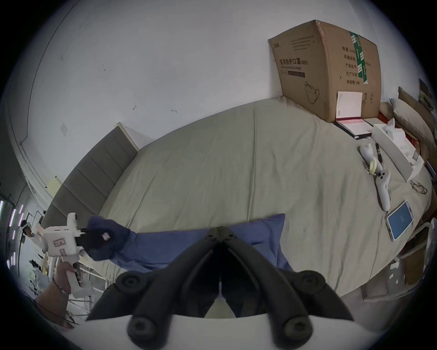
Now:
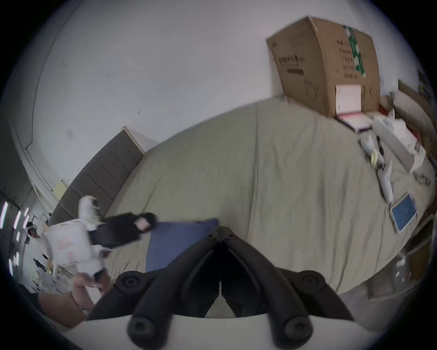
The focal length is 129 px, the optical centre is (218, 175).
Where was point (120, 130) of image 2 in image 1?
[114, 126]
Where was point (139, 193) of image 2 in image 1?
[132, 192]
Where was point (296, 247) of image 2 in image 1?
[293, 254]
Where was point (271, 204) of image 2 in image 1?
[269, 210]
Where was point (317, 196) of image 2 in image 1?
[315, 202]
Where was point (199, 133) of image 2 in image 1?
[195, 132]
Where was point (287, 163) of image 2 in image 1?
[285, 168]
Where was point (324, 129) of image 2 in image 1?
[323, 134]
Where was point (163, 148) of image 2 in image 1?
[157, 146]
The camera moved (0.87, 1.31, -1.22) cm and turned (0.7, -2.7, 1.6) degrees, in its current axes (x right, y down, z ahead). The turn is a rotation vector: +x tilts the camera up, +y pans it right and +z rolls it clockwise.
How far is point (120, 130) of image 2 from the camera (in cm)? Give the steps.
In image 1: (114, 126)
Lens distortion: too large to triangulate
Depth by eye ≈ 108.3 cm
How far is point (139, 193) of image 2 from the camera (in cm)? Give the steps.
In image 1: (132, 192)
Lens distortion: too large to triangulate
Depth by eye ≈ 64.0 cm
